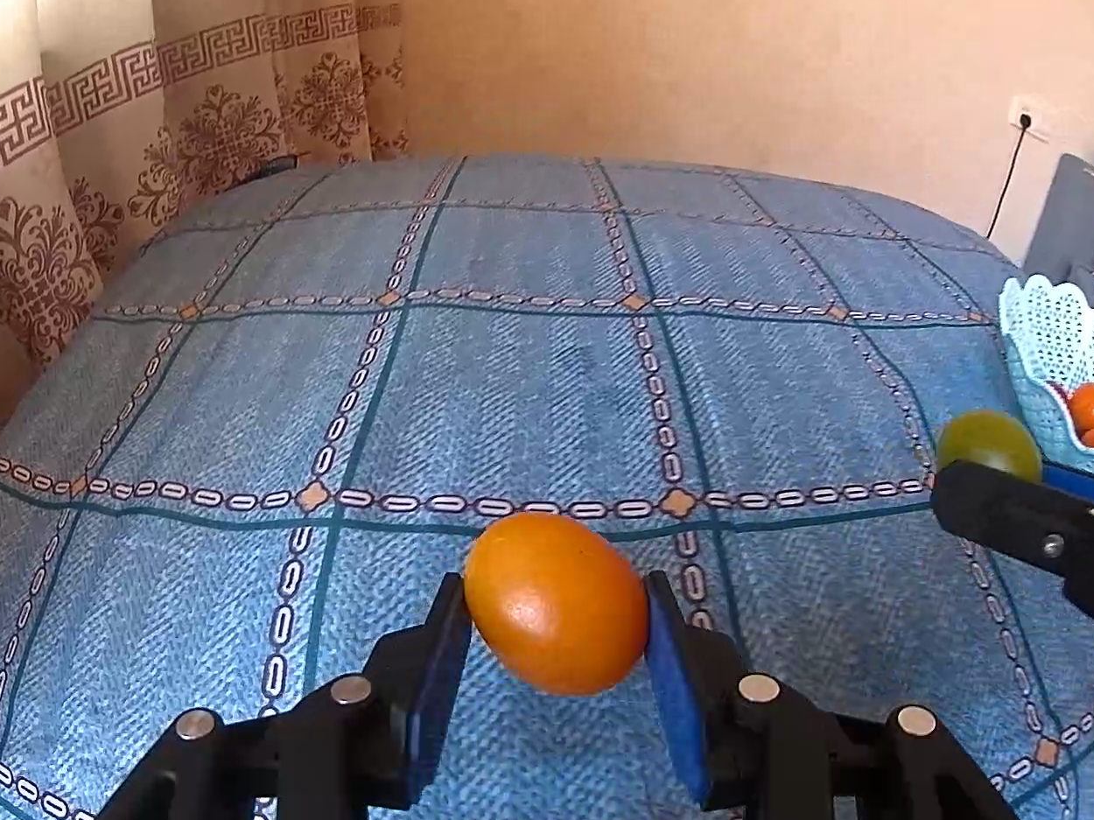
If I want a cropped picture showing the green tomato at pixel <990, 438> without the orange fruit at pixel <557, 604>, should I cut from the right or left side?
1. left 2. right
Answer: 1. left
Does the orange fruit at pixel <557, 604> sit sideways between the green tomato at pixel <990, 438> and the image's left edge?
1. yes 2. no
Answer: 1. yes
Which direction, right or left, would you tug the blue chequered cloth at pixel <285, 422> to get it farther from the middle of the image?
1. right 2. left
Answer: 2. left
